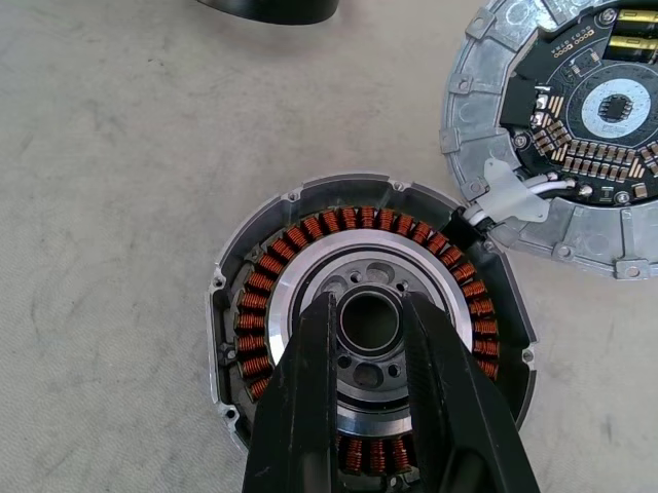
distance camera to the motor housing at (365, 329):
4 in.
lens-to-spot at pixel (628, 181) distance:
4 in.
distant one of the spot at pixel (314, 313), the spot at pixel (478, 97):
The spot at pixel (478, 97).
lens-to-spot at pixel (513, 357) distance:
5 in.
distance the spot at pixel (513, 357) to the spot at pixel (298, 361):
3 in.
camera-to-spot at pixel (385, 80) distance:
8 in.
front-most of the spot at pixel (136, 185), the spot at pixel (298, 361):
The spot at pixel (298, 361).
the motor housing at (365, 329) to the spot at pixel (385, 80) straight line:
5 in.
